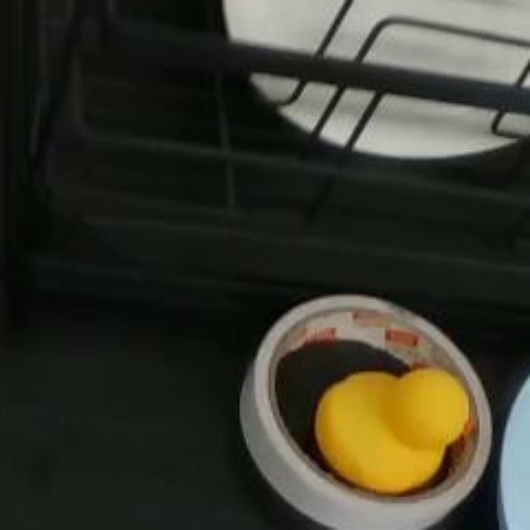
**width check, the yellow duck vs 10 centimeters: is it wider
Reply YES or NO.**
NO

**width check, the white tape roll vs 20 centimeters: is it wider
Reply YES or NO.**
NO

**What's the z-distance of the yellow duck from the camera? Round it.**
approximately 50 centimeters

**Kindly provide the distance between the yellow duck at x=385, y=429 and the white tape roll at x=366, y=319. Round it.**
approximately 6 centimeters

